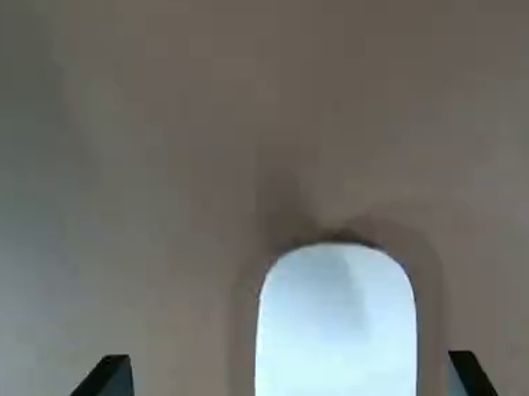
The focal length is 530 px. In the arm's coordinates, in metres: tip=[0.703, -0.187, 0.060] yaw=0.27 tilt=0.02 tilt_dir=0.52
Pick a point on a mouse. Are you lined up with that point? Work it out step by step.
Mouse: pixel (335, 352)
Where the gripper would land: (297, 314)
Gap right in the picture ~ 0.014 m
Gap up in the picture ~ -0.014 m
Picture right, in the arm's axes = (cos(yaw), sin(yaw)) = (cos(0.27), sin(0.27)) = (0.964, 0.267)
Picture up, in the arm's axes = (-sin(yaw), cos(yaw)) = (-0.267, 0.964)
Move = gap right * picture right + gap up * picture up = 0.014 * (0.964, 0.267) + (-0.014) * (-0.267, 0.964) = (0.017, -0.010) m
New position = tip + move = (0.703, -0.187) + (0.017, -0.010) = (0.720, -0.197) m
Distance to move = sqrt(0.017**2 + (-0.010)**2) = 0.01972 m
Lined up (within 0.02 m)? 0.01972 < 0.02, so yes
